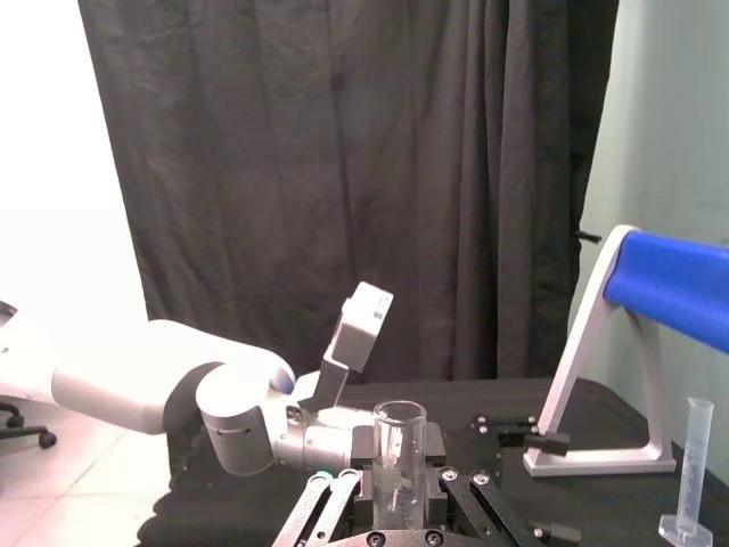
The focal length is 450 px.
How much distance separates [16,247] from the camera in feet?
6.35

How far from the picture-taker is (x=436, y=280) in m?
1.12

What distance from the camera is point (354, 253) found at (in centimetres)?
119.3

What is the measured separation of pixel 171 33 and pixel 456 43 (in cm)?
73.4

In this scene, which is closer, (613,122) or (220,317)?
(613,122)

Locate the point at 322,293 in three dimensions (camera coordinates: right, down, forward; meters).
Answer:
(-0.126, 0.035, 1.228)

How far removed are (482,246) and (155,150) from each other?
0.91 metres

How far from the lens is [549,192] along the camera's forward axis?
820 mm

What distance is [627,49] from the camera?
1.04 m

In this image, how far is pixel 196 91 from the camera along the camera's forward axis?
1175 mm

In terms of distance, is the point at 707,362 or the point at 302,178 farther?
the point at 302,178

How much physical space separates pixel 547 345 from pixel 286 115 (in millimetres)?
827

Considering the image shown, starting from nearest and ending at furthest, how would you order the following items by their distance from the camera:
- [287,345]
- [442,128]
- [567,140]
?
1. [567,140]
2. [442,128]
3. [287,345]

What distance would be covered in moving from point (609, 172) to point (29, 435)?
2474 mm

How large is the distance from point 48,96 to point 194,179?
1.05 m

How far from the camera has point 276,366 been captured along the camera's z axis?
1.314 ft

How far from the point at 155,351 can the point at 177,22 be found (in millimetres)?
1089

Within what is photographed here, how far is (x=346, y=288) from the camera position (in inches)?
47.85

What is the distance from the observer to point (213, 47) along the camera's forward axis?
1135mm

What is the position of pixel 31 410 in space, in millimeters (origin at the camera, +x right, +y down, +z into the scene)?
(-1664, 641, 2189)

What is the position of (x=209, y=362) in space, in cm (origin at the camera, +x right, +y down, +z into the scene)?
(-14.3, 7.4, 40.1)

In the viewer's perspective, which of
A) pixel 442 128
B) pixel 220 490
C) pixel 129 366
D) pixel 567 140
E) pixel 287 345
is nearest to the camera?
pixel 129 366
